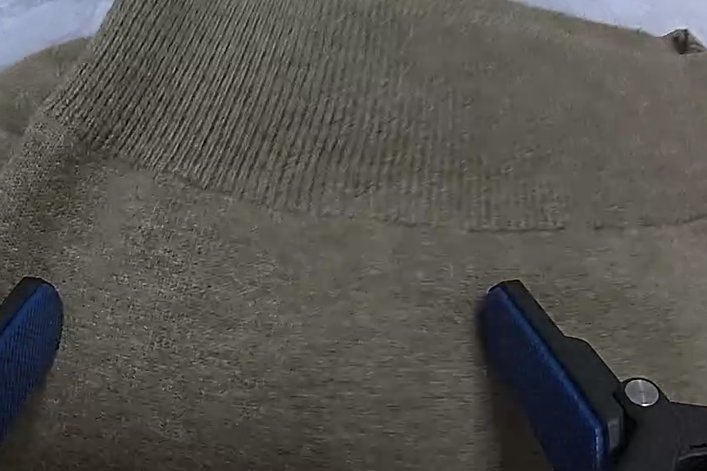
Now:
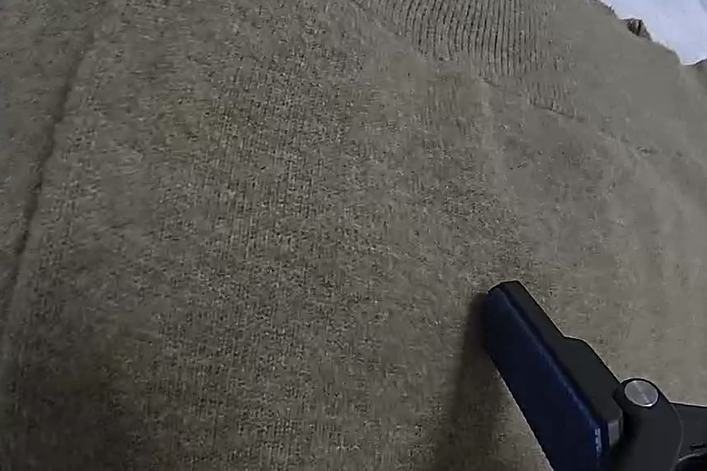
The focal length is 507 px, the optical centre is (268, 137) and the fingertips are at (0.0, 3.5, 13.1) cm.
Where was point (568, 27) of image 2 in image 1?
[549, 97]
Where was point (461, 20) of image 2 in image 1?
[366, 154]
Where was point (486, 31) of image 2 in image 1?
[406, 155]
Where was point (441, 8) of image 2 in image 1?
[334, 148]
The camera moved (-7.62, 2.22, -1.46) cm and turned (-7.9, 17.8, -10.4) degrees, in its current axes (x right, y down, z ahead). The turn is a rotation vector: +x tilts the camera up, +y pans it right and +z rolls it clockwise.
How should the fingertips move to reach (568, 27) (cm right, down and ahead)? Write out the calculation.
Same point in image 1: (549, 97)
Lens distortion: too large to triangulate
Depth by eye ≈ 17.5 cm
Right of the camera ≈ 12.1 cm
Down from the camera ≈ -4.4 cm
Offset = (right, down, depth) - fingertips = (12.1, -4.4, 17.5) - (0.0, 3.5, 13.1) = (12.1, -7.9, 4.4) cm
Is that point where the fingertips would close? no
